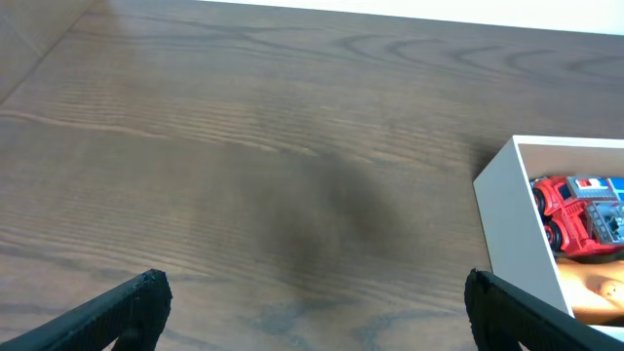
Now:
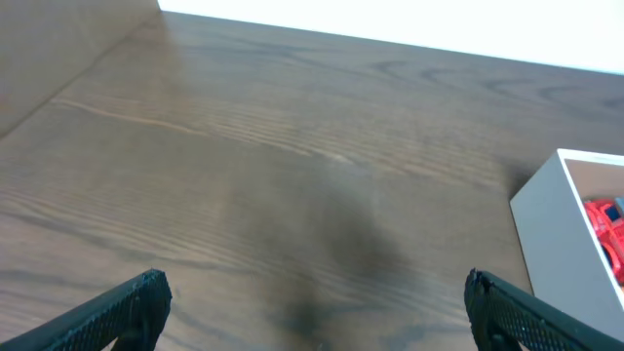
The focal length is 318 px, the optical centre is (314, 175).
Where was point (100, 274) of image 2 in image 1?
[76, 297]
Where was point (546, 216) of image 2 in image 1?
[503, 201]
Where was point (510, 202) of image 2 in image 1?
[473, 183]
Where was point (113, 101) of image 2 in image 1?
[65, 108]
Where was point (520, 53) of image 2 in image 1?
[486, 17]
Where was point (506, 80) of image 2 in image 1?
[472, 49]
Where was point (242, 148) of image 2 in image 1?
[206, 150]
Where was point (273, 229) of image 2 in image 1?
[243, 233]
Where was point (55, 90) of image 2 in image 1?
out of view
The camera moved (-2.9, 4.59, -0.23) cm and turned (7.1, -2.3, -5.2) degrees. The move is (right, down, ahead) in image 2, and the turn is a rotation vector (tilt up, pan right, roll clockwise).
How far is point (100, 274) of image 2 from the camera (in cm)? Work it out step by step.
Same point in image 1: (76, 297)
Lens distortion: small
Without the rotation = (76, 297) rotated by (-7.1, 2.3, 5.2) degrees = (72, 317)
Parallax in y = 317 − 274 = 43 px
Pixels from centre = 317 − 175 = 142 px
Depth = (focal length × move down − pixels from centre × move ahead) ÷ parallax = (318 × 4.59 − 142 × (-0.23)) ÷ 43 = (1459.62 − (-32.66)) ÷ 43 = 1492.28 ÷ 43 = 34.7 cm
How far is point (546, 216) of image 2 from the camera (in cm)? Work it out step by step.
Same point in image 1: (503, 201)
Lens distortion: small
Without the rotation = (503, 201) rotated by (-7.1, 2.3, 5.2) degrees = (520, 261)
Parallax in y = 261 − 216 = 45 px
Pixels from centre = 261 − 175 = 86 px
Depth = (focal length × move down − pixels from centre × move ahead) ÷ parallax = (318 × 4.59 − 86 × (-0.23)) ÷ 45 = (1459.62 − (-19.78)) ÷ 45 = 1479.4 ÷ 45 = 32.9 cm
